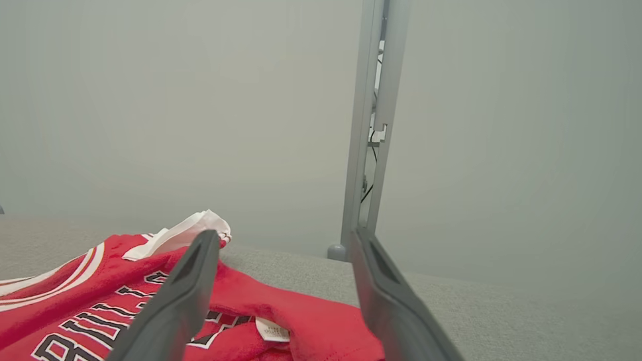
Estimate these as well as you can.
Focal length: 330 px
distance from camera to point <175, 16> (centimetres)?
61.0 centimetres
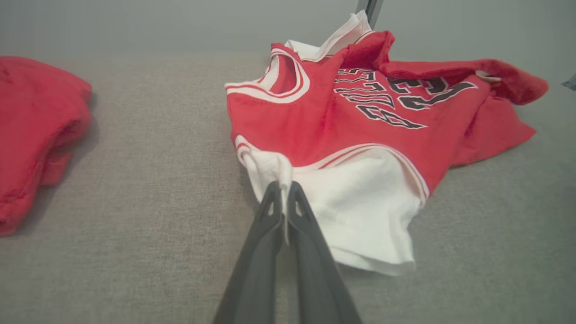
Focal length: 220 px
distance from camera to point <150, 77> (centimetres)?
26.3 centimetres
